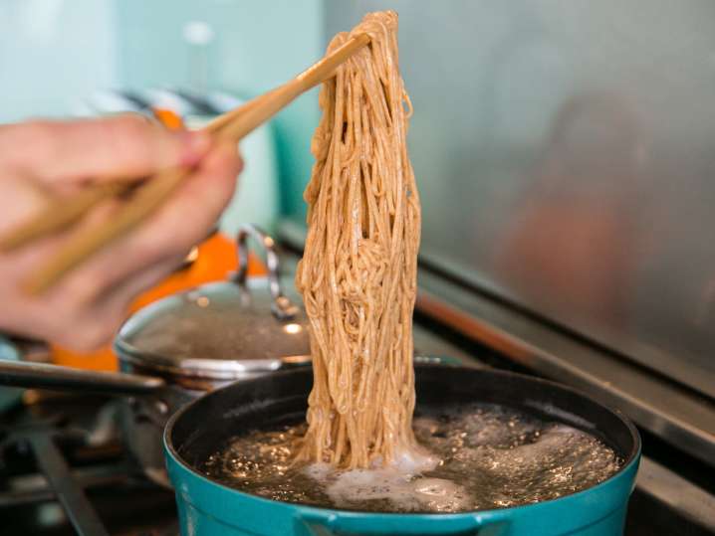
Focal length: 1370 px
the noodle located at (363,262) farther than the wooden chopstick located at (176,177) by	20.1 centimeters
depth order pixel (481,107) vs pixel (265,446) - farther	Pixel (481,107)
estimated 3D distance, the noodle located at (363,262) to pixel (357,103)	9.5 centimeters
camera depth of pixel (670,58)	93.8 centimeters
